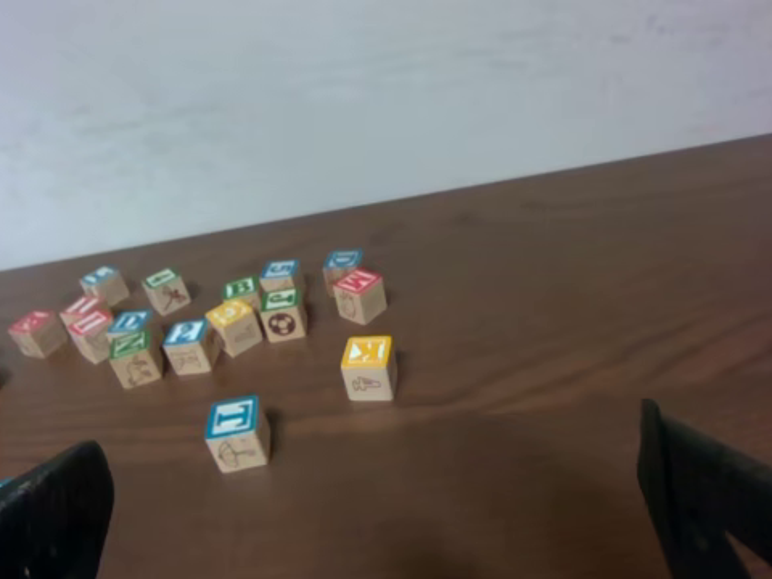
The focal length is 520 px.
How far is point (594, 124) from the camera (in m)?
0.58
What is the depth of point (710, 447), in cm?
7.8
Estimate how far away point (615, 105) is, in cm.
56.5
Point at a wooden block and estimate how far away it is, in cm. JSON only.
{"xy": [234, 320], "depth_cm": 40.2}
